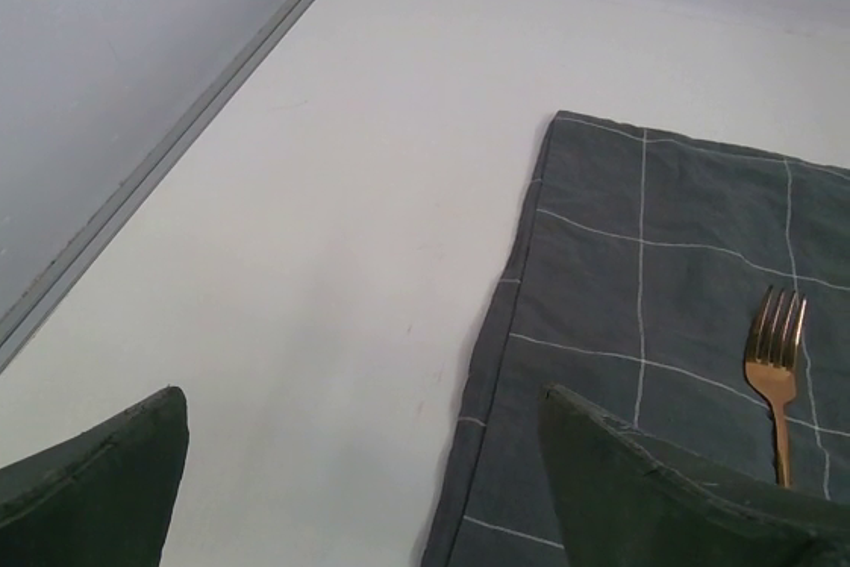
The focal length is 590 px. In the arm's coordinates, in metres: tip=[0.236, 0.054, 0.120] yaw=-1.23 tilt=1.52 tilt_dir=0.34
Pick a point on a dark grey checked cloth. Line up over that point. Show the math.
Dark grey checked cloth: pixel (656, 237)
Going straight down, the gripper lands at: (363, 542)
Error right in the picture ≈ 0.170 m
Error up in the picture ≈ 0.170 m
Picture right, in the arm's axes = (cos(yaw), sin(yaw)) = (cos(-1.23), sin(-1.23)) = (0.334, -0.942)
Picture up, in the arm's axes = (-sin(yaw), cos(yaw)) = (0.942, 0.334)
Move = error right × picture right + error up × picture up = 0.170 × (0.334, -0.942) + 0.170 × (0.942, 0.334) = (0.217, -0.103) m
Goal = tip + move = (0.236, 0.054) + (0.217, -0.103) = (0.453, -0.049) m
Distance to move = √(0.217² + (-0.103)²) = 0.240 m
Lined up before the move (within 0.02 m)? 0.240 ≥ 0.02, so no
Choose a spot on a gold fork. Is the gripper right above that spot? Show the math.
Gold fork: pixel (775, 332)
Going straight down, the gripper lands at: (363, 542)
Error right in the picture ≈ 0.210 m
Error up in the picture ≈ 0.102 m
Picture right, in the arm's axes = (cos(yaw), sin(yaw)) = (cos(-1.23), sin(-1.23)) = (0.334, -0.942)
Picture up, in the arm's axes = (-sin(yaw), cos(yaw)) = (0.942, 0.334)
Move = error right × picture right + error up × picture up = 0.210 × (0.334, -0.942) + 0.102 × (0.942, 0.334) = (0.166, -0.164) m
Goal = tip + move = (0.236, 0.054) + (0.166, -0.164) = (0.402, -0.110) m
Distance to move = √(0.166² + (-0.164)²) = 0.233 m
Lined up (within 0.02 m)? 0.233 ≥ 0.02, so no
